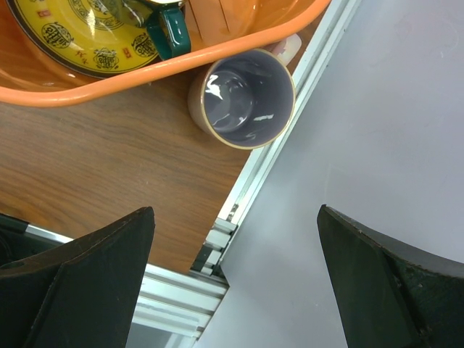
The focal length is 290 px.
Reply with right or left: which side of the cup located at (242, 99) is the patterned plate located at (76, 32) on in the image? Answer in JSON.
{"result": "left"}
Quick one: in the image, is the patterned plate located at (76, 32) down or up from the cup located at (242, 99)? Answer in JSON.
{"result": "up"}
